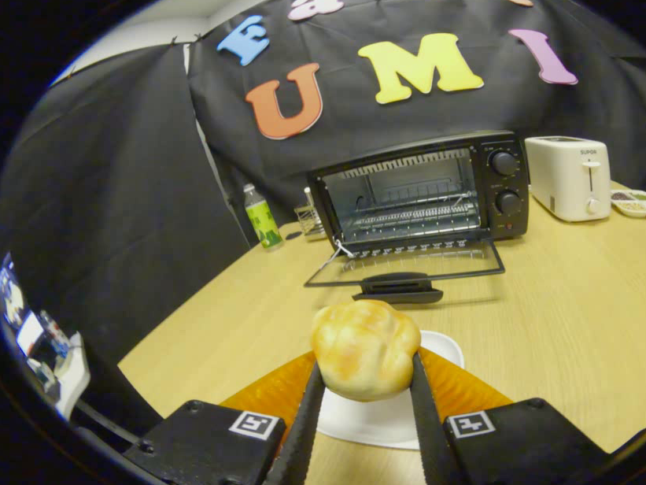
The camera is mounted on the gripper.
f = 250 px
What distance is there between the point at (282, 331) and the point at (556, 194)? Answer in centimetres. Number only.
=> 52.4
Determine whether the point at (476, 194) is located at a distance greater than 20 centimetres from the camera. Yes or no?
=> Yes.
Is the point at (448, 114) nearer the camera than the point at (282, 331), or is it the reverse?
=> point at (282, 331)
Range to the point at (548, 261)? Answer in centimetres. Number only.
=> 24.6
how far apart the point at (217, 239) and the point at (548, 261)
Answer in centimetres. Number only.
=> 100.6
